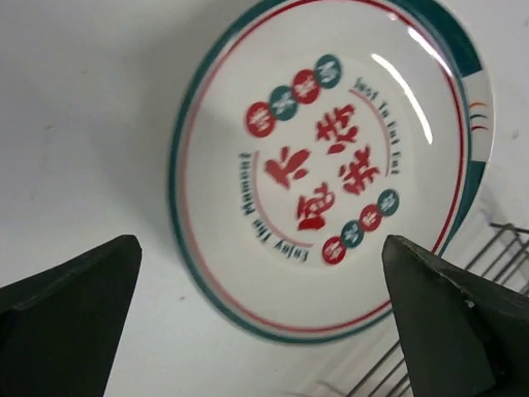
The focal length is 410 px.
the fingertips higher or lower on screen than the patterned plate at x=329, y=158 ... lower
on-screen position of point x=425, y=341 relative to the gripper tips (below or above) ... below
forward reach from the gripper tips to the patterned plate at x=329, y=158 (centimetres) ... 9.0
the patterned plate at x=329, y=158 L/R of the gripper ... right
